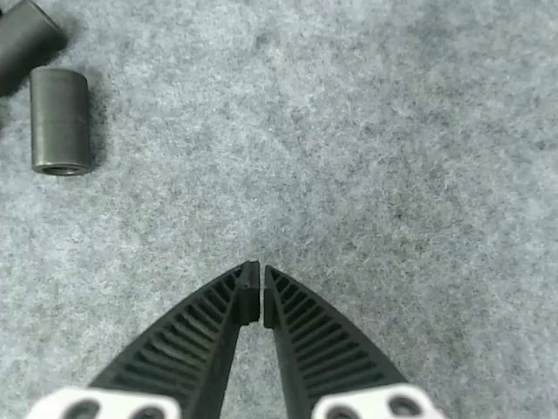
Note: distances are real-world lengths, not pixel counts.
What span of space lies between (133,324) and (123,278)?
0.017 meters

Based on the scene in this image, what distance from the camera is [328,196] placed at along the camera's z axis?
0.142 meters

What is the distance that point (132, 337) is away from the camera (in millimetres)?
139

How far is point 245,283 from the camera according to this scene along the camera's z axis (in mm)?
116

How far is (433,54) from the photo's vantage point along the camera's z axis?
14.8 cm

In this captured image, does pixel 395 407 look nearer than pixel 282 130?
Yes

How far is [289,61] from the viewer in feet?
0.487

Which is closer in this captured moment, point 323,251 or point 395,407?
point 395,407

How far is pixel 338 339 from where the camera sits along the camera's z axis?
0.097 meters

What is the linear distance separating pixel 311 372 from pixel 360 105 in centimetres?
9.8

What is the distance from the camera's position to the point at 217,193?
0.470 ft

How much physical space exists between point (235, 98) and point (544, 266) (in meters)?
0.126

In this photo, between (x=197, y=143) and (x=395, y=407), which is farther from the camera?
(x=197, y=143)

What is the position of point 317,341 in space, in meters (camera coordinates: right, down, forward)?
(0.007, 0.032, 0.096)

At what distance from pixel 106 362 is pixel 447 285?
0.401 ft

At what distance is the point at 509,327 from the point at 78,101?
0.168 m

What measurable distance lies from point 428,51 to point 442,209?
2.35 inches

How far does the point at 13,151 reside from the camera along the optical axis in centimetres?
14.6

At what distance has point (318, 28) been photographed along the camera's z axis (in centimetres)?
15.0

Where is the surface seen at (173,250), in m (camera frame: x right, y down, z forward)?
(-0.041, 0.015, 0.141)

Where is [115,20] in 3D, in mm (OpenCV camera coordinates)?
(-66, -73, 152)
